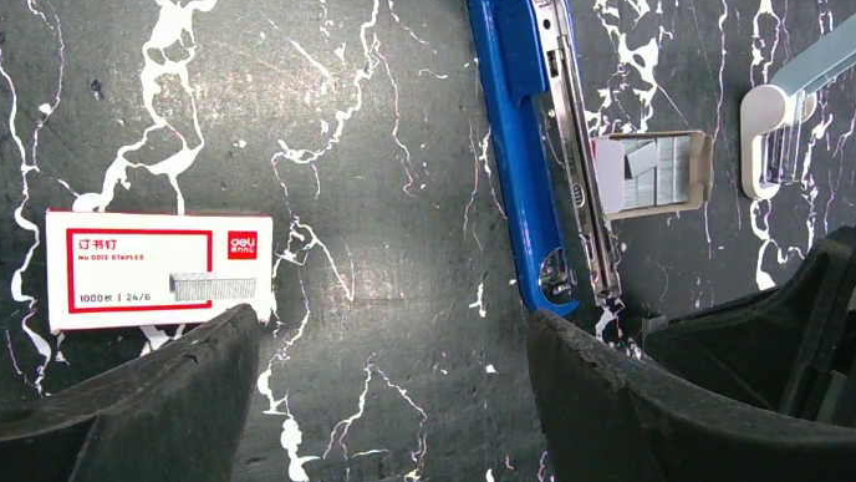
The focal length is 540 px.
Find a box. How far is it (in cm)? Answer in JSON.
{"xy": [143, 269], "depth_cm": 17.3}
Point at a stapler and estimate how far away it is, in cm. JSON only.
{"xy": [516, 6], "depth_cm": 21.0}
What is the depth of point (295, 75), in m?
0.200
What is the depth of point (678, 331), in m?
0.258
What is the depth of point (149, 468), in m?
0.086
